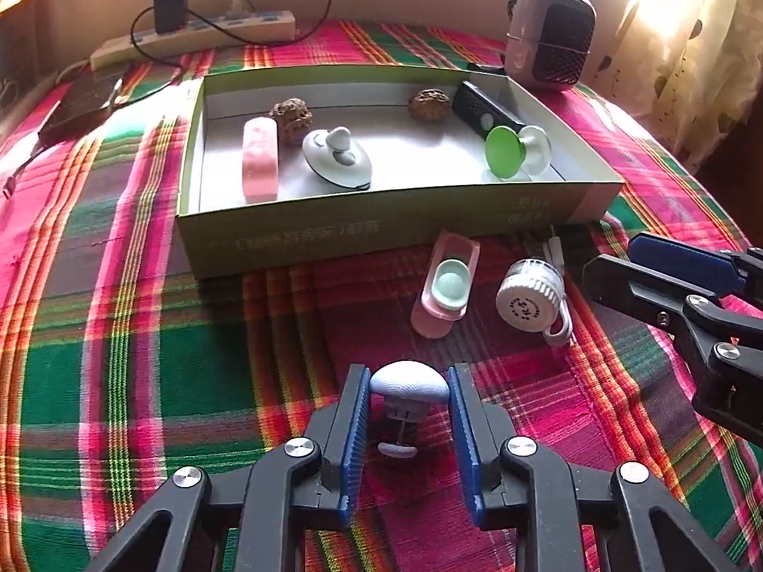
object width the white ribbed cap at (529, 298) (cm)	3
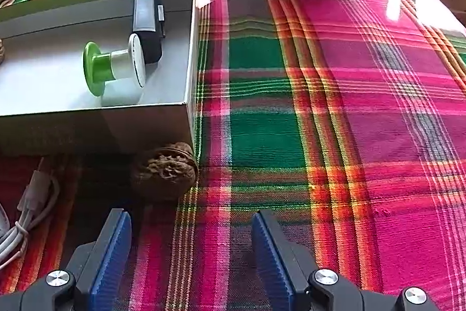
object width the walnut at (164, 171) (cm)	3
